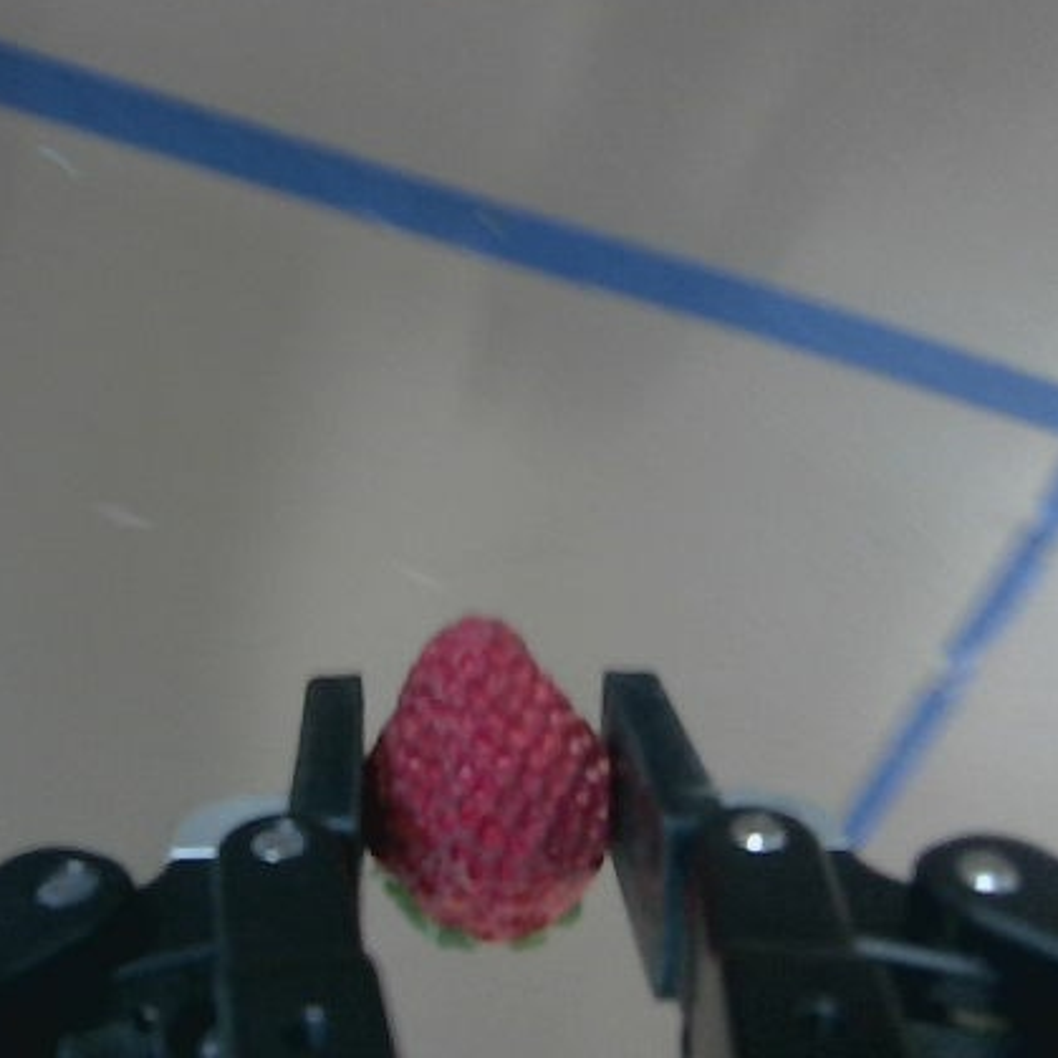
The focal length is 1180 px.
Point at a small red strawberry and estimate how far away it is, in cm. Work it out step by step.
Position in the image: (486, 768)
Edge pixels: (403, 689), (571, 907)
Size in the image = sqrt((571 - 403)^2 + (907 - 689)^2) = 275 px
Real size: about 3.2 cm
Distance = focal length * real size / size in the image = 1180 * 3.2 / 275 = 13.7 cm
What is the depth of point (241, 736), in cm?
24.5
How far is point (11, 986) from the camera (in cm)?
9.3
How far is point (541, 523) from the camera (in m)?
0.229
